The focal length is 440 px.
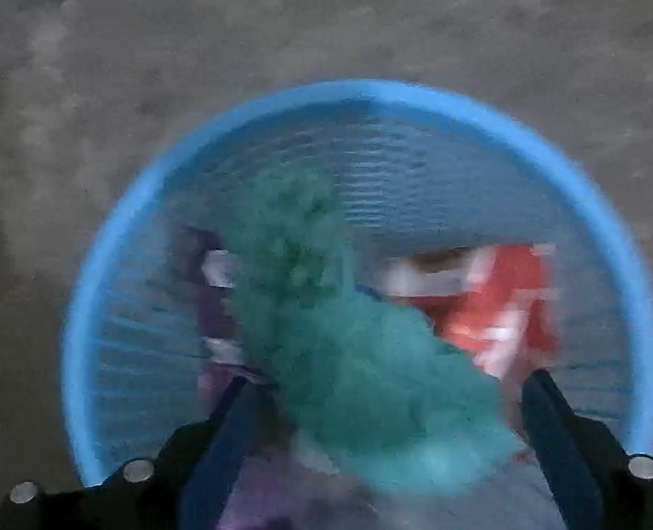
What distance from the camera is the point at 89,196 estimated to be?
433 millimetres

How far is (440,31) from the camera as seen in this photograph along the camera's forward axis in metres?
0.444

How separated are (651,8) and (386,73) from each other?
45.1cm

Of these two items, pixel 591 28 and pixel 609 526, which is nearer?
pixel 609 526

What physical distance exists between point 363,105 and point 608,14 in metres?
0.515

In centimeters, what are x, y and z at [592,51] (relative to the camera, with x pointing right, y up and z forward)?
(31.7, 26.8, 42.1)

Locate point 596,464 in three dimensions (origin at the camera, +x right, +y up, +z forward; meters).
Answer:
(0.047, -0.036, 0.062)

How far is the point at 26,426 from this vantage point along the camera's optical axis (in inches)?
14.38

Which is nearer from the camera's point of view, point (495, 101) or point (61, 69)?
point (495, 101)

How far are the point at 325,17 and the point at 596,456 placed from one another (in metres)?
0.521

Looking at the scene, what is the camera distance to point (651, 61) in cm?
41.1

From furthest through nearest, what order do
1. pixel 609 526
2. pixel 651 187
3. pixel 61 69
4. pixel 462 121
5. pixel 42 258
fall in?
pixel 61 69 → pixel 42 258 → pixel 651 187 → pixel 462 121 → pixel 609 526

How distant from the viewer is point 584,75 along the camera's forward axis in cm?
41.2

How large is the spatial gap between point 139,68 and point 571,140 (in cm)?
51.1

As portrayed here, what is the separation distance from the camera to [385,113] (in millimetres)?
188

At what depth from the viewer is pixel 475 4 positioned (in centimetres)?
45.2

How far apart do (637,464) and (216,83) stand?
0.495 metres

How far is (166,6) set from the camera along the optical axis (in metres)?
0.505

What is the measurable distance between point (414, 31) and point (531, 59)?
0.139m

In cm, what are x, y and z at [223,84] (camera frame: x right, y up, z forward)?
(-11.9, 19.8, 45.0)

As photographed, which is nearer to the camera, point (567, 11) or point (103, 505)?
point (103, 505)

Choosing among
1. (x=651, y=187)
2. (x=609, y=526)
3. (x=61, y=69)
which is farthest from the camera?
(x=61, y=69)

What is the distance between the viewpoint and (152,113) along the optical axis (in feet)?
1.485
